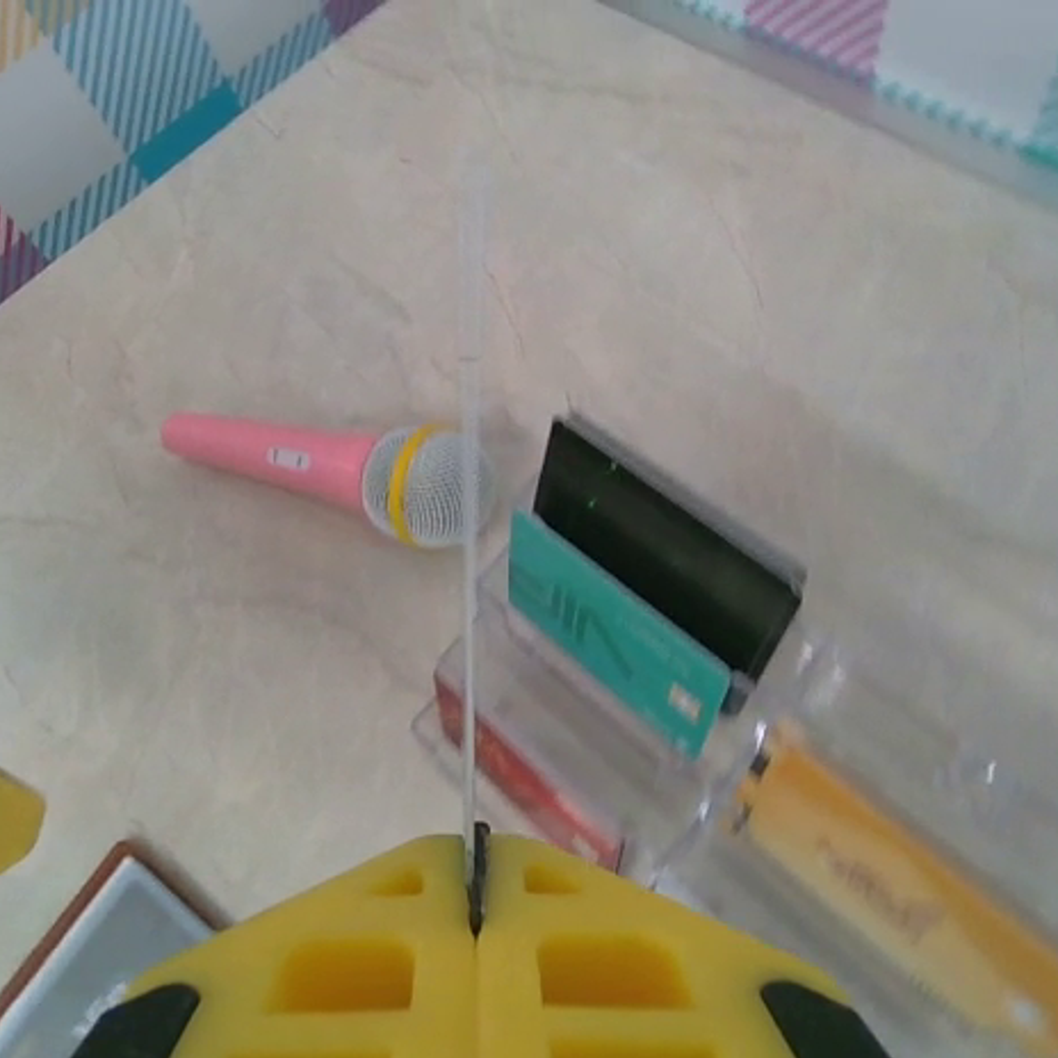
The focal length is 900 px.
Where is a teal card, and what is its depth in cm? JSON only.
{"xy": [621, 639], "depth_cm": 27.5}
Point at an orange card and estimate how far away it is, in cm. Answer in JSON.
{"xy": [883, 879], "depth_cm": 22.4}
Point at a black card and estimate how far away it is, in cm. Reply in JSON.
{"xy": [666, 548], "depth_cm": 25.2}
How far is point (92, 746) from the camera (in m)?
0.40
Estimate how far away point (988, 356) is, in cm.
37.0
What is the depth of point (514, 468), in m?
0.40
